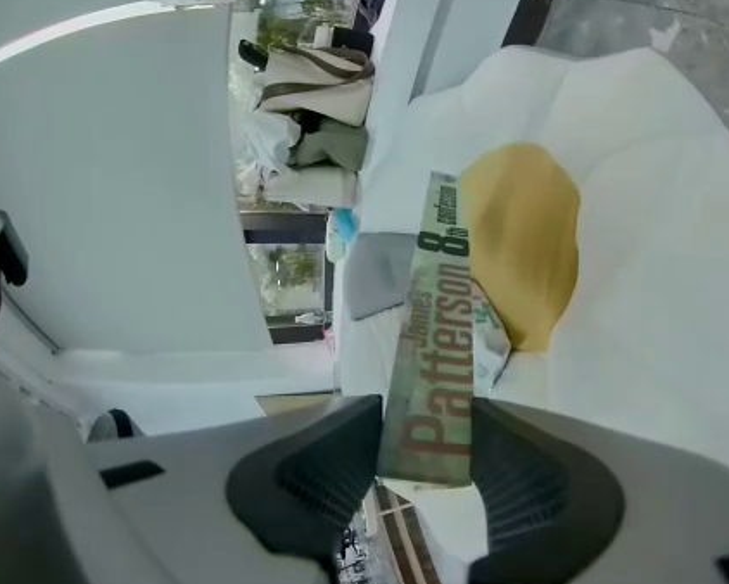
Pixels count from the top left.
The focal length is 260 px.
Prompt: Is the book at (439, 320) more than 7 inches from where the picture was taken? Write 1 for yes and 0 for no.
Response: 0

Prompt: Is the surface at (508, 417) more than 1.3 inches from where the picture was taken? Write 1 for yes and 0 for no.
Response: 1

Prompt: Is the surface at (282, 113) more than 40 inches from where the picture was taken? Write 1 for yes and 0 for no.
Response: 0

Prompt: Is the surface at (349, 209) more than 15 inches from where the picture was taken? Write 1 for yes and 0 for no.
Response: 1

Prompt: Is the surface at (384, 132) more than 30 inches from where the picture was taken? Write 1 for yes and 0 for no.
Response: 0

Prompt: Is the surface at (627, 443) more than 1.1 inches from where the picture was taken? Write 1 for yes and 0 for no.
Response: 1

